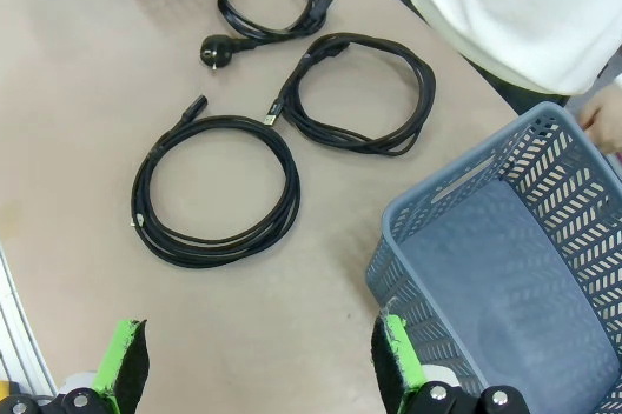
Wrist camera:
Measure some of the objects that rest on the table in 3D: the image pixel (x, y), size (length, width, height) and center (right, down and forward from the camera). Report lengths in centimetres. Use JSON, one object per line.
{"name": "coiled black cable", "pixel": [402, 140], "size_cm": [16.5, 15.7, 2.5], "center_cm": [5.6, -12.7, 46.3]}

